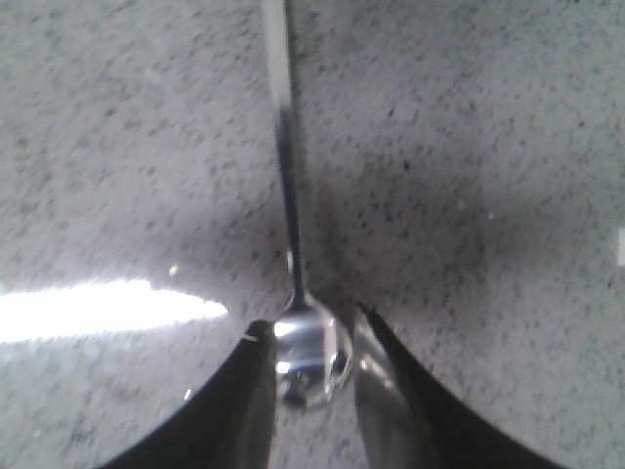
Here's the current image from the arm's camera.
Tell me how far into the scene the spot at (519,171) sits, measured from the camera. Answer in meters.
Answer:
Roughly 0.191 meters.
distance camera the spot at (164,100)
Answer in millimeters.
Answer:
Somewhere near 175 millimeters.
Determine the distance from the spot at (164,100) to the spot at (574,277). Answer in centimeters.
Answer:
I'd say 17.5 centimeters.
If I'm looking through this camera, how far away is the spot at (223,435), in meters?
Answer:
Its depth is about 0.069 meters.
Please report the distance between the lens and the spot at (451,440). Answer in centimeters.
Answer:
The camera is 6.6 centimeters from the spot at (451,440).
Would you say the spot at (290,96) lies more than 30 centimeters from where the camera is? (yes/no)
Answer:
no
